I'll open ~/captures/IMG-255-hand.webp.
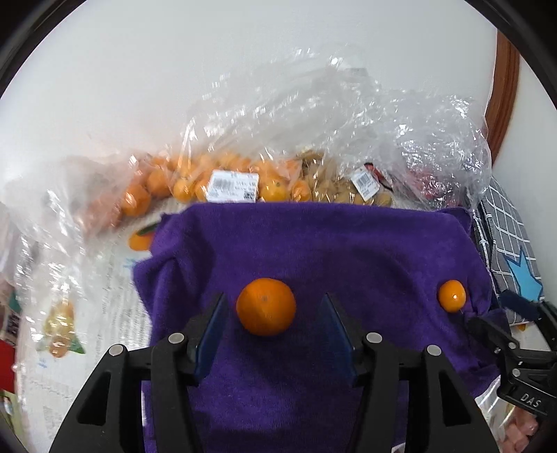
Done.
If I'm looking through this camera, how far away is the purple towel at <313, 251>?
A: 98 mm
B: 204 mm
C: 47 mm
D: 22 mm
B

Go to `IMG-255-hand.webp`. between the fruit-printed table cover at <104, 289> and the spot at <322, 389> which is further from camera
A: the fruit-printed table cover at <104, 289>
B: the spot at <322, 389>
A

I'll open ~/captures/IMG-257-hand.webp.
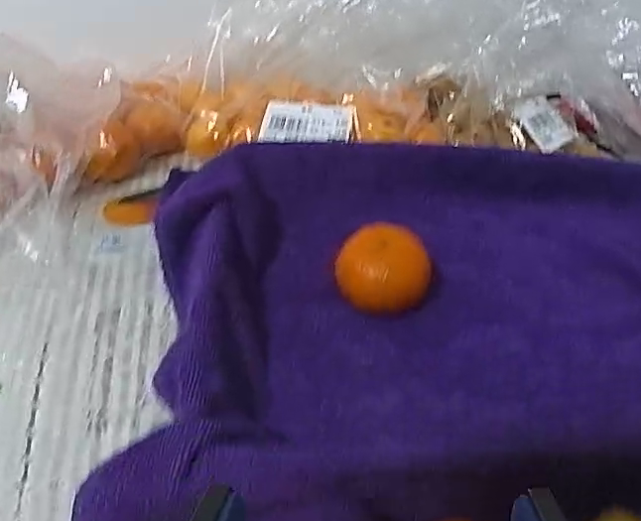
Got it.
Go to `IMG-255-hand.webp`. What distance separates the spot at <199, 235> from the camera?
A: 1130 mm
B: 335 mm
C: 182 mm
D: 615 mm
C

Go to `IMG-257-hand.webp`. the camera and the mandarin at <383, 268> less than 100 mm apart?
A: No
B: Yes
A

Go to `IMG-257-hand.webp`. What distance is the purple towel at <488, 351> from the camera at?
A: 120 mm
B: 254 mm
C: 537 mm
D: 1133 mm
B

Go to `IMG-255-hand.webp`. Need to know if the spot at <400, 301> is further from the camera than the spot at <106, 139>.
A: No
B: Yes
A

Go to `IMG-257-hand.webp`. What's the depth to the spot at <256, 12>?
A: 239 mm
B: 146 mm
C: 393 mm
C

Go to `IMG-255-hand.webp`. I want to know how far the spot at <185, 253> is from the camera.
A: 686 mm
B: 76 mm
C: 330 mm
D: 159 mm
D

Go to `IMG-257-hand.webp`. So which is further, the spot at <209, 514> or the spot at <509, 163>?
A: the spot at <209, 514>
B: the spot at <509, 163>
B

